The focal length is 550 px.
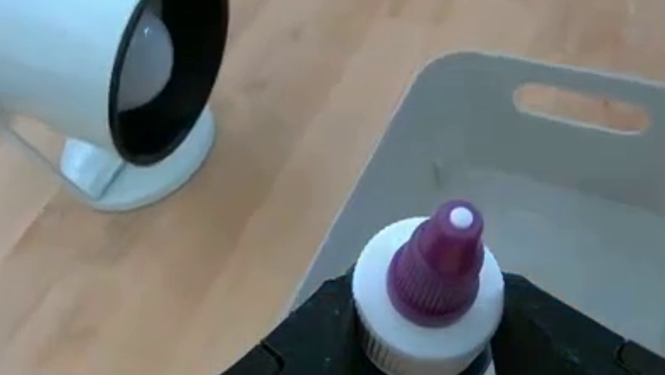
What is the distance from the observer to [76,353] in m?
0.299

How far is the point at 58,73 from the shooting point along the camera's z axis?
236 millimetres

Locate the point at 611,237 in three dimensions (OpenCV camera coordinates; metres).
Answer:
(0.139, 0.025, 0.262)

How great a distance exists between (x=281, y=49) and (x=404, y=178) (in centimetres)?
18.8

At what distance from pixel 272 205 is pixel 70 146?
15.3cm

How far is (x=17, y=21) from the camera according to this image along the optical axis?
23.4 cm

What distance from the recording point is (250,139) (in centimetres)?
35.8

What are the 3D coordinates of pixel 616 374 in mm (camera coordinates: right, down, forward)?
(34, 23, 63)

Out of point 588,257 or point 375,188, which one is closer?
point 375,188

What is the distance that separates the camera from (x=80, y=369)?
0.293 metres

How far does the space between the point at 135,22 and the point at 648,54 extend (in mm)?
289

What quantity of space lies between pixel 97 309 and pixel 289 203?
0.400 ft

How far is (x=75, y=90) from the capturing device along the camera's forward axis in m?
0.237

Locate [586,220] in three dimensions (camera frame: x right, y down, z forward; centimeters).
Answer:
(13.0, 1.7, 27.0)

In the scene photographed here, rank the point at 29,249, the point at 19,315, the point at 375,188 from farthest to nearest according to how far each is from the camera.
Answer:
the point at 29,249, the point at 19,315, the point at 375,188

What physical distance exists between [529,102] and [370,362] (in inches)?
10.42

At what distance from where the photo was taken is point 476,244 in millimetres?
78

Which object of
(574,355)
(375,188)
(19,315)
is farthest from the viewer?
(19,315)

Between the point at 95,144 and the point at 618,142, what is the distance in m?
0.240

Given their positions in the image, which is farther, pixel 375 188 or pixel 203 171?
pixel 203 171

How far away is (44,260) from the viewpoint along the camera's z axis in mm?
341

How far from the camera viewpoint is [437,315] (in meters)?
0.086
